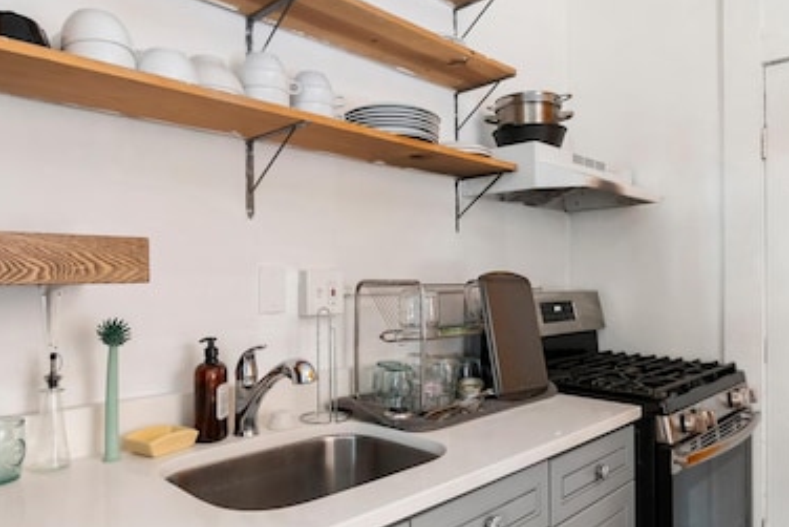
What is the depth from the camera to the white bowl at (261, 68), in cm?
141.1
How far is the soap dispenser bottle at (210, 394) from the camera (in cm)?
140.2
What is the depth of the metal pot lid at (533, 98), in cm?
214.6
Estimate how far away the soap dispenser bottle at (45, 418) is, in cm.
119.5
